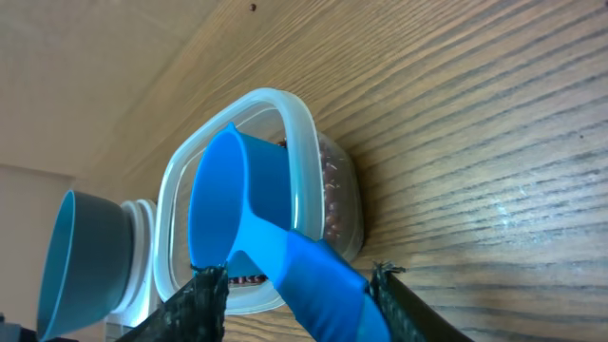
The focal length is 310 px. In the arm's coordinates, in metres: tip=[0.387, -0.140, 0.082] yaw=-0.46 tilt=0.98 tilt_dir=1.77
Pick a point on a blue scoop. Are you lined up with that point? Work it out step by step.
Blue scoop: pixel (241, 236)
Where the gripper would land if it went straight down: (312, 281)
Error right in the image ≈ -0.051 m
Error up in the image ≈ 0.017 m
Image right, in the arm's axes = (cos(yaw), sin(yaw)) = (cos(-0.46), sin(-0.46)) = (0.896, -0.444)
Image up, in the arm's axes = (-sin(yaw), cos(yaw)) = (0.444, 0.896)
Move = error right * image right + error up * image up = -0.051 * (0.896, -0.444) + 0.017 * (0.444, 0.896) = (-0.038, 0.038) m
Target = tip + move = (0.387, -0.140) + (-0.038, 0.038) = (0.349, -0.102) m
Length of the move = sqrt((-0.038)^2 + 0.038^2) = 0.054 m
Lined up (within 0.02 m)? 0.054 >= 0.02, so no
